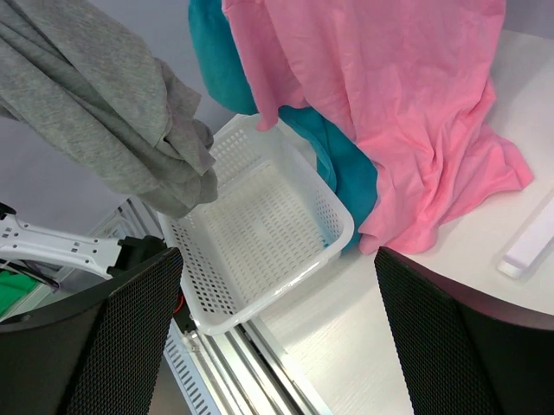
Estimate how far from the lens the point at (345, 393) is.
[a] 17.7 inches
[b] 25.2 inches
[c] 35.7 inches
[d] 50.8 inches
[a] 17.7 inches
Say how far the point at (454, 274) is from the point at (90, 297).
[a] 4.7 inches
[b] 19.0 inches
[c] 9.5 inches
[b] 19.0 inches
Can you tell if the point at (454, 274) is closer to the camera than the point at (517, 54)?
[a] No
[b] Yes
[b] Yes
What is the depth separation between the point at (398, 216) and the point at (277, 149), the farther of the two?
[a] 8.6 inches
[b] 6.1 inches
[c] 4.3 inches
[b] 6.1 inches
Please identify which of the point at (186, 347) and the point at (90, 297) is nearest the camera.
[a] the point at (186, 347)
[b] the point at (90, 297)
[b] the point at (90, 297)
